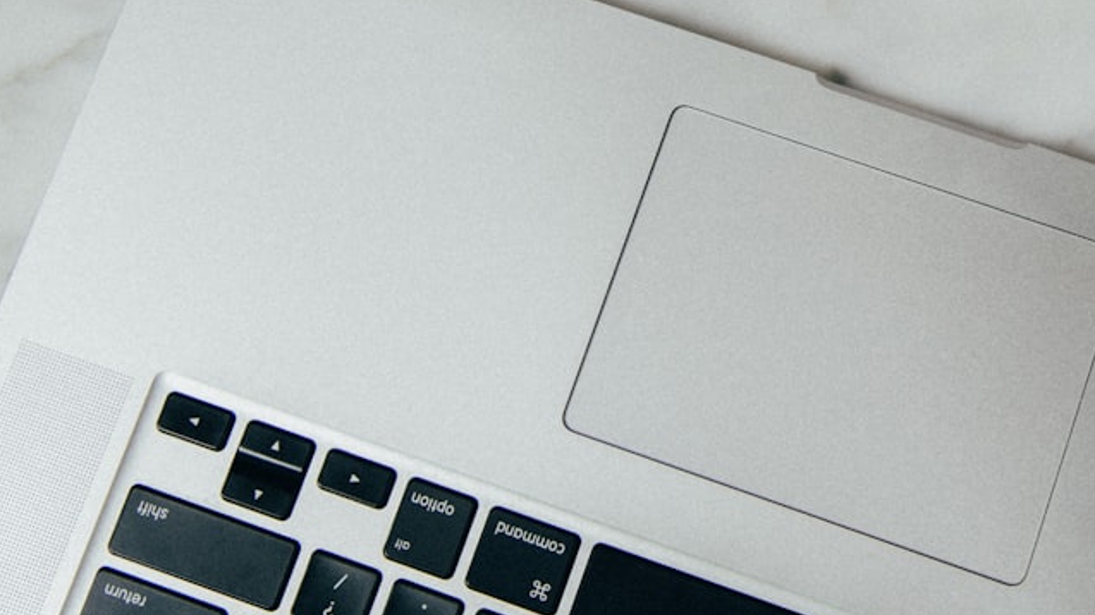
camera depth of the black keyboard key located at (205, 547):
347 millimetres.
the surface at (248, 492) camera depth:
349 millimetres.
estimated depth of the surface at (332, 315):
357 millimetres.
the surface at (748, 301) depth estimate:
355 millimetres.
